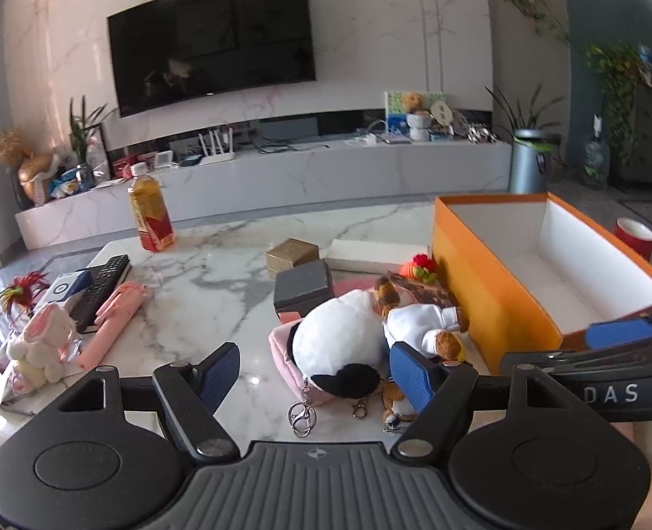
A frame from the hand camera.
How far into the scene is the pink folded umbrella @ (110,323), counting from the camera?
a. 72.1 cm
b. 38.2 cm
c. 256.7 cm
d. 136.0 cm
b
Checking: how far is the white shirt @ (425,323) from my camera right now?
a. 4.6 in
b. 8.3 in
b
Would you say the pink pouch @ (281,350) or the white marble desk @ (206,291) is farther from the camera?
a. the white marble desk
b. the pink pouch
a
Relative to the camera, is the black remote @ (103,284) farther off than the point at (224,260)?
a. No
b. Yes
a
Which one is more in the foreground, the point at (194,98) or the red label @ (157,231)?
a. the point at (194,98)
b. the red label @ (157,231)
b
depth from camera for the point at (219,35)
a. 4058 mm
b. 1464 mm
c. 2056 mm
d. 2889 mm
b
